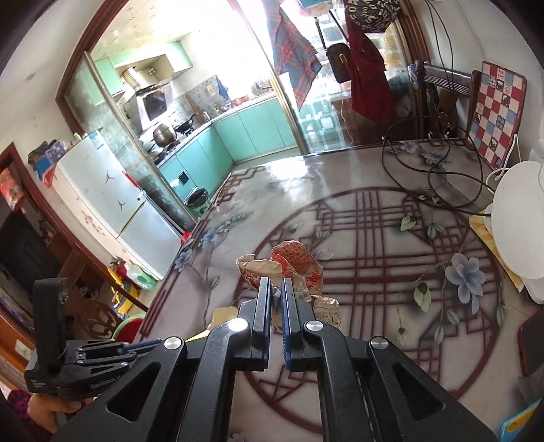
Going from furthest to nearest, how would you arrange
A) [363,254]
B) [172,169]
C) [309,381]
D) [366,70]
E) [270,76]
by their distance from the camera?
1. [172,169]
2. [270,76]
3. [366,70]
4. [363,254]
5. [309,381]

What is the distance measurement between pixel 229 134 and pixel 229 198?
2.374 m

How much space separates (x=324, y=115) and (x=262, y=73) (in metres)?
2.129

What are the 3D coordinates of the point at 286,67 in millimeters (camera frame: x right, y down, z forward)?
(64, -738, 748)

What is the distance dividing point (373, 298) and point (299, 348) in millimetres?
220

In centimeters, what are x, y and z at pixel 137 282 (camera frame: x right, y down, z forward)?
(-125.7, 48.9, 162.0)

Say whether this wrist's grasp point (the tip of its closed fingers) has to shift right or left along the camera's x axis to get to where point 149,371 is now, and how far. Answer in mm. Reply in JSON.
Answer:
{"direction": "left", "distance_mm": 41}

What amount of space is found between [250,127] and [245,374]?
2.701 m

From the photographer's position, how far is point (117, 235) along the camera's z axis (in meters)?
1.354

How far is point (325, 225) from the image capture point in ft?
1.218

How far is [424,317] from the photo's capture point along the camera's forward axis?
19.1cm

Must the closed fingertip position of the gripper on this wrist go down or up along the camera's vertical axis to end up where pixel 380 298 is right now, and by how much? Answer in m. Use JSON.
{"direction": "down", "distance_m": 0.054}

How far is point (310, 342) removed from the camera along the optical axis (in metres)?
0.070

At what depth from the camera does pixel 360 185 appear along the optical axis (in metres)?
0.409

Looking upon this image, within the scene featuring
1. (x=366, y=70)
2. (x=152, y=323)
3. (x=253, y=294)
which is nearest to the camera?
(x=253, y=294)

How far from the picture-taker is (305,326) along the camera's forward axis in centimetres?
7.4

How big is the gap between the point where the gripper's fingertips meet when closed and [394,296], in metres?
0.193

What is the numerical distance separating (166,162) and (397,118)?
200.5 cm

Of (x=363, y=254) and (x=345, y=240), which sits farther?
(x=345, y=240)

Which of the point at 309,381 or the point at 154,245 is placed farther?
the point at 154,245

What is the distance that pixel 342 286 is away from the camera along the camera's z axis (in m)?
0.276

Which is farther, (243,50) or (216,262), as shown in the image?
(243,50)

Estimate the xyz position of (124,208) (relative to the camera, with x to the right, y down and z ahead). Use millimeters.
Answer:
(-1226, -173, 1417)

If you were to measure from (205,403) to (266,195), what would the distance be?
50.5 cm

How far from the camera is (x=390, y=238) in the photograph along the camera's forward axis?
29.3 centimetres

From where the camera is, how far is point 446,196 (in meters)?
0.289

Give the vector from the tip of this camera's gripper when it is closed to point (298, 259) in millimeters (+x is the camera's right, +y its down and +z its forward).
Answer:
(18, -14, 27)
